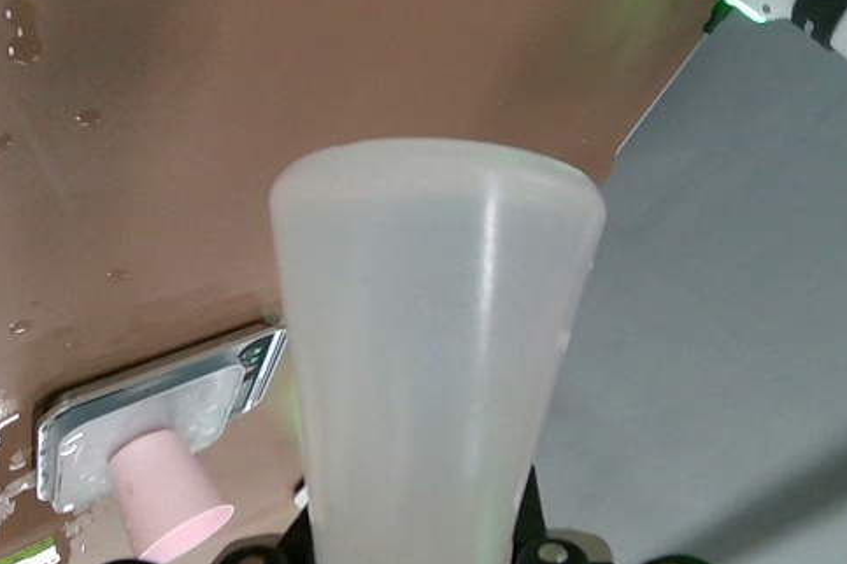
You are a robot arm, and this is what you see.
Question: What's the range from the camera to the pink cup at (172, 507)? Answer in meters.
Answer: 0.496 m or so.

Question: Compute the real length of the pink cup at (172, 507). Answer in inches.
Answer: I'd put the pink cup at (172, 507) at 3.7 in.

